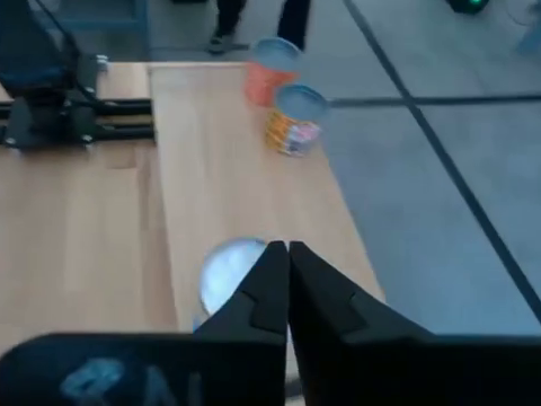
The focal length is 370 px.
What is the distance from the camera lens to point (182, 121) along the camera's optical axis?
42.6cm

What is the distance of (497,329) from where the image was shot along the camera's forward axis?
1505mm

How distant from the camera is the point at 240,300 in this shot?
7.0cm

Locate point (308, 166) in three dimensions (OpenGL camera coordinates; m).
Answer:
(0.043, 0.043, -0.427)

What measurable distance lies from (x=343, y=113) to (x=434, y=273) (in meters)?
0.967

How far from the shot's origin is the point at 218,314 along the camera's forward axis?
64mm

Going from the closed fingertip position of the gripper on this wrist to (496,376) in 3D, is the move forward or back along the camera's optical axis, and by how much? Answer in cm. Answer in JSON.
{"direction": "back", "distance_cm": 7.5}

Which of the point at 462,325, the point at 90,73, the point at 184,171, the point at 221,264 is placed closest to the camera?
the point at 221,264

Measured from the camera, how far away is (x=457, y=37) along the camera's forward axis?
2.765 meters

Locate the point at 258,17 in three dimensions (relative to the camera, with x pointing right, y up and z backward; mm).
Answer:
(-83, 1252, -2422)

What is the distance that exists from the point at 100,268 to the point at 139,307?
74 mm

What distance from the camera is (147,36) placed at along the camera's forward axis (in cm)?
185.6

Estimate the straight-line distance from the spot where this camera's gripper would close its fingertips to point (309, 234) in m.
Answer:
0.271

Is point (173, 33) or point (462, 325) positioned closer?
point (462, 325)

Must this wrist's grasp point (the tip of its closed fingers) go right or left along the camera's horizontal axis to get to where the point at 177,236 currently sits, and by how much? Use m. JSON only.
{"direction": "left", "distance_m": 0.094}

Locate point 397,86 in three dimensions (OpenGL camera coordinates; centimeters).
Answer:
(78.3, 72.6, -229.0)

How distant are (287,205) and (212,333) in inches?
13.24

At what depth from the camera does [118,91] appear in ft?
2.024

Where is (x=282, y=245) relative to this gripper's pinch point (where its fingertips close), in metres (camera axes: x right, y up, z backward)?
(0.000, 0.006, 0.005)

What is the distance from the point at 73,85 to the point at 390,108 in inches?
76.86

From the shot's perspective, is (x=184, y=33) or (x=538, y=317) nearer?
(x=538, y=317)

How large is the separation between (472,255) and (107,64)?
166.3 cm

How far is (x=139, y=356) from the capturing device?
32mm

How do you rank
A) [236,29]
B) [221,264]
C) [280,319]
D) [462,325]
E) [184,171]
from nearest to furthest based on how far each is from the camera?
[280,319]
[221,264]
[184,171]
[462,325]
[236,29]

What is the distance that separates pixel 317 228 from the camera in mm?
383

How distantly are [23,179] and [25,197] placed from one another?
0.109 ft

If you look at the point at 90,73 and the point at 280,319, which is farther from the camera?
the point at 90,73
